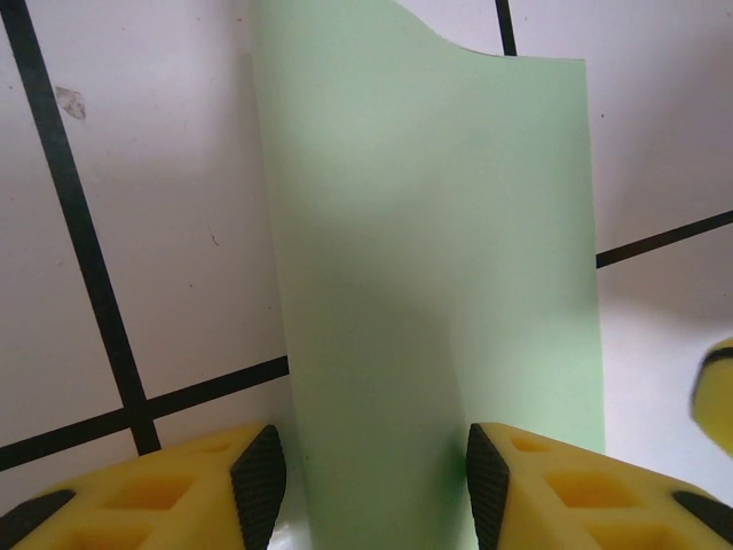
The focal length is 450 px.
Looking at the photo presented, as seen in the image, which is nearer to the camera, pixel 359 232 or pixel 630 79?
pixel 359 232

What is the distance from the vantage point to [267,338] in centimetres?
9.1

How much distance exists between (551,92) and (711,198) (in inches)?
2.78

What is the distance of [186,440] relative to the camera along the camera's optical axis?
87 millimetres

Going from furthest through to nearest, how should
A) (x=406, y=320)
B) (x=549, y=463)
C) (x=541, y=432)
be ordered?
(x=541, y=432) > (x=406, y=320) > (x=549, y=463)

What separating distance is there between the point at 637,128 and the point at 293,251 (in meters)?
0.107

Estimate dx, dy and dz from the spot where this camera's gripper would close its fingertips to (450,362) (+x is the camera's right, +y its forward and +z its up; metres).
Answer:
(0.018, 0.008, 0.015)

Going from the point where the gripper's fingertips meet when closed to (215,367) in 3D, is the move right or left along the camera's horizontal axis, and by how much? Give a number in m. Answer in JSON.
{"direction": "left", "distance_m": 0.030}

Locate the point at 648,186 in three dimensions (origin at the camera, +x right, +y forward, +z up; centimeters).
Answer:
(8.3, 13.0, 2.7)

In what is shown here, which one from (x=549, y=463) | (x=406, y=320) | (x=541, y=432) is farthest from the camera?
(x=541, y=432)

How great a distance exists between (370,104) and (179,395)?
6.7cm

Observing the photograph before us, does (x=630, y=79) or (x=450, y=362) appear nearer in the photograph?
(x=450, y=362)

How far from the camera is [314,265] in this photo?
3.37 inches

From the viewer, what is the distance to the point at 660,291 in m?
0.134

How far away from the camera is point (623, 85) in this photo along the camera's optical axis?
12.5 cm

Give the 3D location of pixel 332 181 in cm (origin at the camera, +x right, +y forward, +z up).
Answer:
(-0.6, 8.6, 1.8)

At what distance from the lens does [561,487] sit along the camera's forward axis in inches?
2.77

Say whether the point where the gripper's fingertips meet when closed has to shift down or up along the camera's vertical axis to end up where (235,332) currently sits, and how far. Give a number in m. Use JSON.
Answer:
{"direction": "up", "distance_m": 0.023}

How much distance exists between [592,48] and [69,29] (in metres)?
0.121

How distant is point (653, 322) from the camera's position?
0.440 feet

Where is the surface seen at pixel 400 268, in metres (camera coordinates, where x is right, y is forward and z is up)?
(0.007, 0.094, 0.002)

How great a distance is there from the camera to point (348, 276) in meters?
0.088

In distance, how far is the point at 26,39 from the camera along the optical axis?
74 millimetres

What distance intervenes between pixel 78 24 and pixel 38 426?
6.9 cm

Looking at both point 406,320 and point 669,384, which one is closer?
point 406,320

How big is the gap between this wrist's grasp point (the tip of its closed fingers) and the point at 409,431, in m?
0.008

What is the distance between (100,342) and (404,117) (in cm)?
7.2
